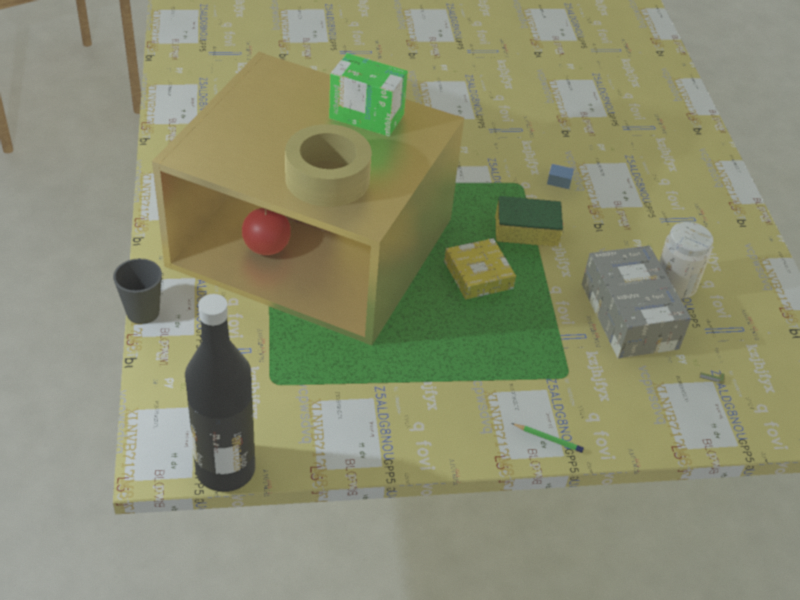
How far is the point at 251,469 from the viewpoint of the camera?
138.3 centimetres

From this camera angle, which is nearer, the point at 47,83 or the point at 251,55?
the point at 251,55

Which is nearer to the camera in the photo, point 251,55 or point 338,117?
point 338,117

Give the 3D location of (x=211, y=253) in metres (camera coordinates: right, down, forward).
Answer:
(-0.281, -0.069, 1.651)

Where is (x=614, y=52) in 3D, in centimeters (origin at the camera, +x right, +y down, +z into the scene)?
(41.0, -47.3, 211.7)

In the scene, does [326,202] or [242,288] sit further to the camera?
[242,288]

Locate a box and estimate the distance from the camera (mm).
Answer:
(367, 94), 1532 mm

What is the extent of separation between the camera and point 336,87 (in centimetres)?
154.5

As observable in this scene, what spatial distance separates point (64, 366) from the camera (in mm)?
2526

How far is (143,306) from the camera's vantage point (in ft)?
5.012

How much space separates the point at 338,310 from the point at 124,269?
304mm

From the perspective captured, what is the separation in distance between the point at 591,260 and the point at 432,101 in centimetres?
50.5

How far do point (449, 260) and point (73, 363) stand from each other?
1.211 meters

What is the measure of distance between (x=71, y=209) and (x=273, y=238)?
1446 mm

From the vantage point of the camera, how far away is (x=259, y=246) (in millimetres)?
1618

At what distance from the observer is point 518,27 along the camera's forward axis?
84.81 inches

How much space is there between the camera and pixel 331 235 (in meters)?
1.695

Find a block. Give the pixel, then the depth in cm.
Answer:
[560, 176], 181.4 cm

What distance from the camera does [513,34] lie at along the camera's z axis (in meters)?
2.136
